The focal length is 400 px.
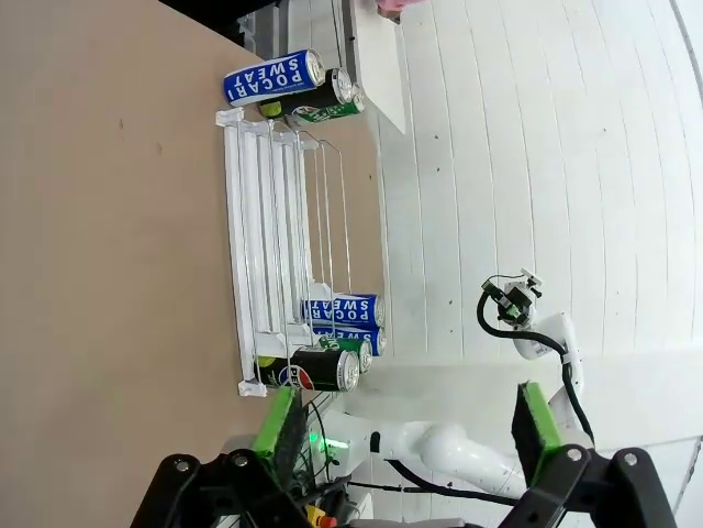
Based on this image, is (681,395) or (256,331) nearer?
(256,331)

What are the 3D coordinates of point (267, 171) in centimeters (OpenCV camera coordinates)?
(-13.6, -16.9, 57.6)

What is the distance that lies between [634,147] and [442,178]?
3.364 ft

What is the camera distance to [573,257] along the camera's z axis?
1.71 metres

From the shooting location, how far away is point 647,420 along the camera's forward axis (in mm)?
1605

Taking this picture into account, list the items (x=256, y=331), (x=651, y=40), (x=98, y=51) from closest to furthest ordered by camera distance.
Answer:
1. (x=98, y=51)
2. (x=256, y=331)
3. (x=651, y=40)

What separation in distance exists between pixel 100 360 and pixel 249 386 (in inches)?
9.21

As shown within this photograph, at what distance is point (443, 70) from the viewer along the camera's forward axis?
1.84m

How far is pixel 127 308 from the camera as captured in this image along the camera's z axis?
1.136ft

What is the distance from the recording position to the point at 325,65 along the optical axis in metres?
1.92

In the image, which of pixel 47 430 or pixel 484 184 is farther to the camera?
pixel 484 184

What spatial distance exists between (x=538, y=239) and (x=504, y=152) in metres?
0.45

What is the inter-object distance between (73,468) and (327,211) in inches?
25.12

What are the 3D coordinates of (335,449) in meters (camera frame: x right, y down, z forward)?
(-0.058, 0.450, 1.006)

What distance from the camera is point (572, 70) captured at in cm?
162.5

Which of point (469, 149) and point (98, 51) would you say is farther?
point (469, 149)

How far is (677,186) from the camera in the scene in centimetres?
149.8

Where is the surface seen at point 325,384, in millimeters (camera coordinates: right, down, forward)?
(-40, 128, 485)

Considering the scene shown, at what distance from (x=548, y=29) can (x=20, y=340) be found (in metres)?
2.36

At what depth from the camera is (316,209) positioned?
2.432 ft

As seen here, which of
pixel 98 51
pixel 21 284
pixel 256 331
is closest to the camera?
pixel 21 284

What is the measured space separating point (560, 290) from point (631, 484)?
1.90 metres

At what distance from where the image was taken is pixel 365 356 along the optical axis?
1.849 feet
